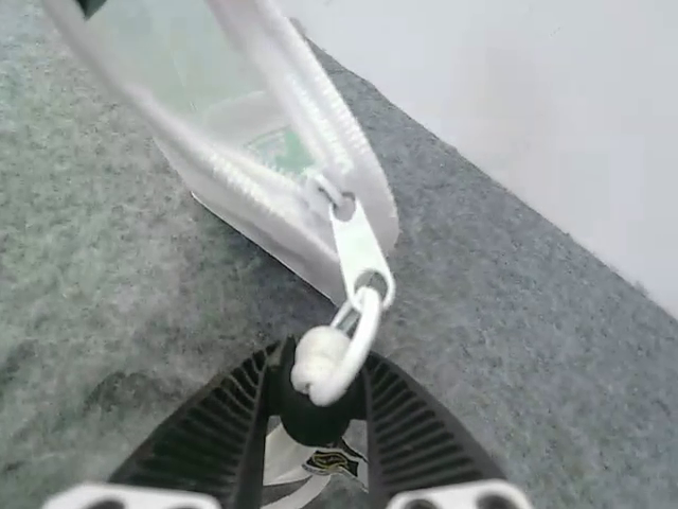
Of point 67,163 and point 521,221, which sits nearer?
point 67,163

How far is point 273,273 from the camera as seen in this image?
295 mm

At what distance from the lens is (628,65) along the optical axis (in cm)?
33.4

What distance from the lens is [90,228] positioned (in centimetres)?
27.5

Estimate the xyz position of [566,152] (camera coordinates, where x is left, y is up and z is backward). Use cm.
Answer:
(-17.7, 8.4, -39.2)

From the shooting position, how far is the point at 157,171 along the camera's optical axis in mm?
317

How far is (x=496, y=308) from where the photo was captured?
34.0cm

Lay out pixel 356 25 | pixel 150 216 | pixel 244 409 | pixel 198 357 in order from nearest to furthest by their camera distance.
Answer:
pixel 244 409
pixel 198 357
pixel 150 216
pixel 356 25

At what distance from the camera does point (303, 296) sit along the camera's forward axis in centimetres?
28.9

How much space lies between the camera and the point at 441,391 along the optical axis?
0.920 feet

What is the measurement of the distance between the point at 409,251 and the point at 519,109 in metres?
0.16

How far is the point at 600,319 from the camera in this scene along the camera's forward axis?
365mm

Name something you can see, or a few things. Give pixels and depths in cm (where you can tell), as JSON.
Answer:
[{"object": "slider", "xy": [329, 195]}, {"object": "pale wall", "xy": [531, 107], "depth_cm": 39.3}]

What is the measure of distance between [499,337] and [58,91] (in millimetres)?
349

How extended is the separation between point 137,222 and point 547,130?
31.9 centimetres

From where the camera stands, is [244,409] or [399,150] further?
[399,150]

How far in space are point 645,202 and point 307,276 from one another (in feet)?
0.89

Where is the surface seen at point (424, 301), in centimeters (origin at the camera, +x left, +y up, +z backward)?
(-5.1, -3.1, -32.2)
